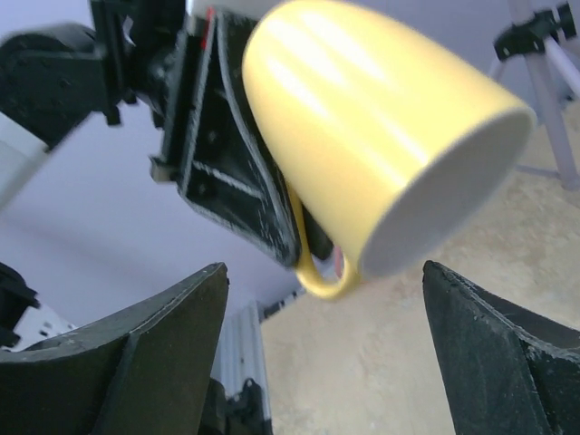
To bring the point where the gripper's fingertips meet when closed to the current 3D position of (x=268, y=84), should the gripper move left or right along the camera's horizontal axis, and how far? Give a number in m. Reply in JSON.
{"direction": "left", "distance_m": 0.019}

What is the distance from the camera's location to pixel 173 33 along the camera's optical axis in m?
0.26

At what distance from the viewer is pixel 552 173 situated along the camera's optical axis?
0.53 m

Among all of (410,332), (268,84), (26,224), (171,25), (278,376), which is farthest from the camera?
(26,224)

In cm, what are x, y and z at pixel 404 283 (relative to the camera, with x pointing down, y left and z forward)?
(9.9, -17.3, 57.9)

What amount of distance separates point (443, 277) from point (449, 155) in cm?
3.9

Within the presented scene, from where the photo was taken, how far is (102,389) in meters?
0.07

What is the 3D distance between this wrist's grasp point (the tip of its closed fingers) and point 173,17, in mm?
202

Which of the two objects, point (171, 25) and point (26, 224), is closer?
point (171, 25)

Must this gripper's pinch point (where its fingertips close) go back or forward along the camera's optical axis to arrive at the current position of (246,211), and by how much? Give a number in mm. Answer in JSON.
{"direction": "forward", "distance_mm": 58}

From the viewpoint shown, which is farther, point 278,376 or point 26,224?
point 26,224

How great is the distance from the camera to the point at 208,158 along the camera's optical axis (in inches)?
8.40

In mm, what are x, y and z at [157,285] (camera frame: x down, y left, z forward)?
(126, 242, 747)

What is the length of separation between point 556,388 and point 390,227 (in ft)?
0.21

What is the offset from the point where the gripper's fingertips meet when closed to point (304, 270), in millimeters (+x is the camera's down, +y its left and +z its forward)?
(-4, 5, 32)

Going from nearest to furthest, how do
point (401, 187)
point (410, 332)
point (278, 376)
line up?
point (401, 187) < point (410, 332) < point (278, 376)

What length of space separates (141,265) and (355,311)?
38.7cm

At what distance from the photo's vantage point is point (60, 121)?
0.27 metres

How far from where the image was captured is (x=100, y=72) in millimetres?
253

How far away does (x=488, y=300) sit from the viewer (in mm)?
98

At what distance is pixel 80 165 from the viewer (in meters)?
0.62

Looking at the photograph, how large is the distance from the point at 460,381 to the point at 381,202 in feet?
0.17

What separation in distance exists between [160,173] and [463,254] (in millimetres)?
460

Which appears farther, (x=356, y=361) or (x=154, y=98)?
(x=356, y=361)

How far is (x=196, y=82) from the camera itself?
0.21m

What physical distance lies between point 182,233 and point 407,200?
24.79 inches

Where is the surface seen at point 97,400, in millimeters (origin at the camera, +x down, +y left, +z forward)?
(31, 32, 68)
